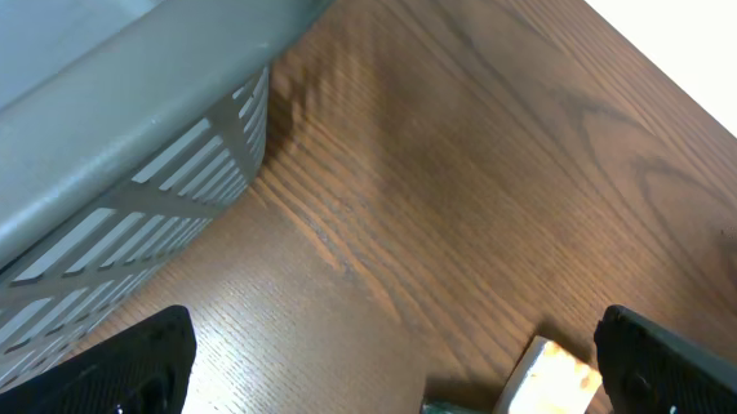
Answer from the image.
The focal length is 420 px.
What's the camera depth reading for the grey basket at (120, 129)? -> 3.1 inches.
Sideways and up-down adjustment to point the claw at the grey basket at (120, 129)? -> Move 2.0 inches to the left and 1.8 inches up to align with the grey basket at (120, 129).
